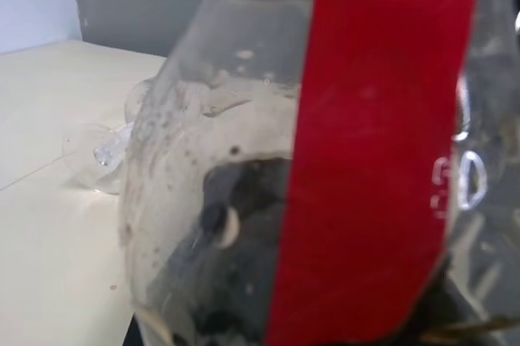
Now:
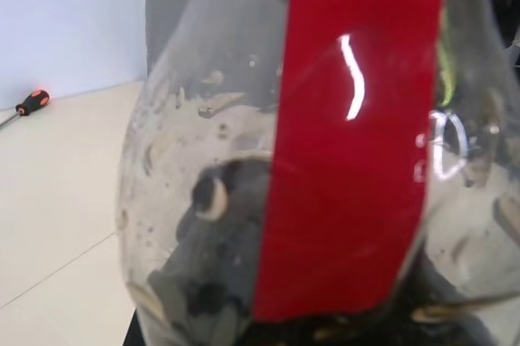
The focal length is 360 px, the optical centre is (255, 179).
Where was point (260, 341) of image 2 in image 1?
on the gripper
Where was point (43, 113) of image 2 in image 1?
out of view
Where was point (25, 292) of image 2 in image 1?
out of view
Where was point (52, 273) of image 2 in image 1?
out of view
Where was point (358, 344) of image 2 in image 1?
on the gripper
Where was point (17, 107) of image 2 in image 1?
out of view
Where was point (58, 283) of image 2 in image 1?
out of view
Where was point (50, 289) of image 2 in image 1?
out of view
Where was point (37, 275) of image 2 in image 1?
out of view
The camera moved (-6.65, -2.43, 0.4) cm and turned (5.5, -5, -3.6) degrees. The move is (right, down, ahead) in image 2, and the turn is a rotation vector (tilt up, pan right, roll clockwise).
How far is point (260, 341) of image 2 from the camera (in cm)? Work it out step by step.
Same point in image 1: it moves with the camera, so can't triangulate
Depth ≈ 5.6 cm
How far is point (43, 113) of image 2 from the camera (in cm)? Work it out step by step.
Same point in image 1: out of view, so can't triangulate
Depth ≈ 61.2 cm
